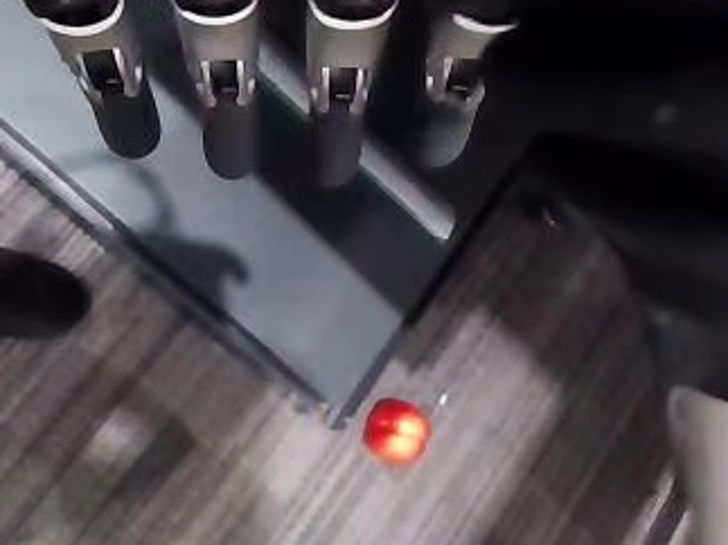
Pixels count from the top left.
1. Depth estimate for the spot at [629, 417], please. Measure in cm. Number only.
78.6
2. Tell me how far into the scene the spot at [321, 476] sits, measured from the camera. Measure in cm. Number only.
62.2
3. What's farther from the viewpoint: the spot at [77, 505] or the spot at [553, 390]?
spot at [553, 390]
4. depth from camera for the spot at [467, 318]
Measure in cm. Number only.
70.3
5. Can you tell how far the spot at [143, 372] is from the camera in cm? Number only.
56.2
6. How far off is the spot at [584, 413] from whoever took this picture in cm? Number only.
75.9
